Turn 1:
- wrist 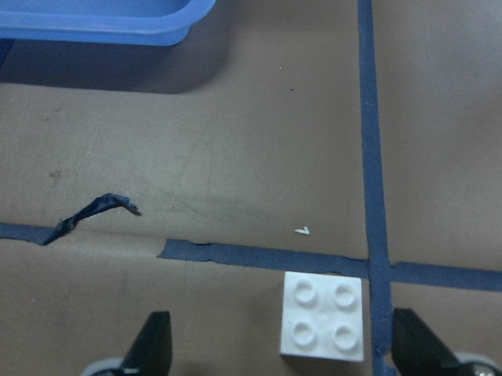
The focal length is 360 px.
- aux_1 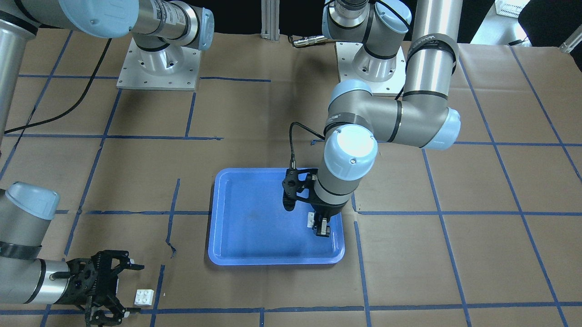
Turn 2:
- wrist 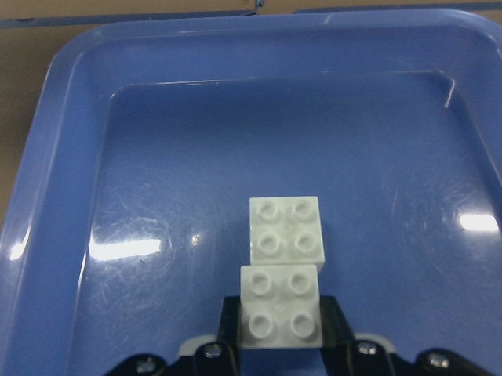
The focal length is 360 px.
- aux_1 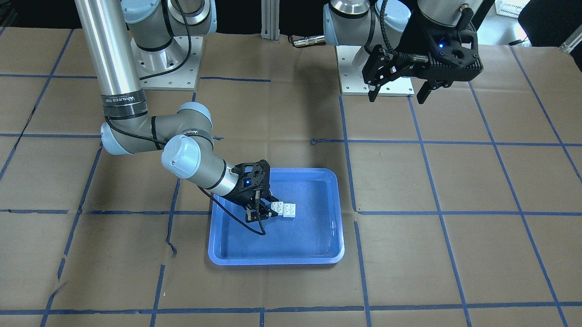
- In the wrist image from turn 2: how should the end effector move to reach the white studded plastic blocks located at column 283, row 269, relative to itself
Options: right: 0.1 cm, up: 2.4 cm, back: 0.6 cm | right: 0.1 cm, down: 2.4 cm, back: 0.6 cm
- right: 0.1 cm, up: 2.4 cm, back: 0.6 cm
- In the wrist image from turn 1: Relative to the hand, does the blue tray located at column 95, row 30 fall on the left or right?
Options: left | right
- left
